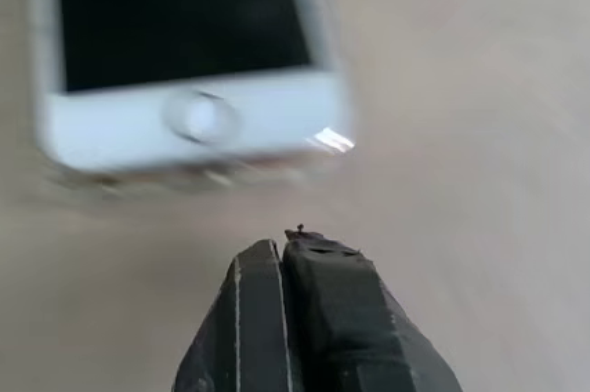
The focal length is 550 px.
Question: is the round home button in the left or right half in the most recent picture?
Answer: left

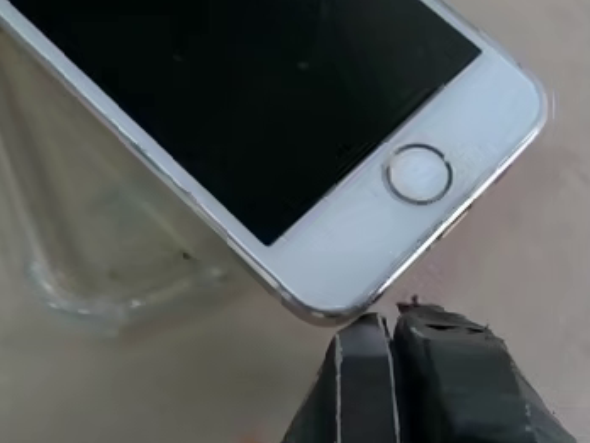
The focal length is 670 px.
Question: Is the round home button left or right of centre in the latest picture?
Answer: right

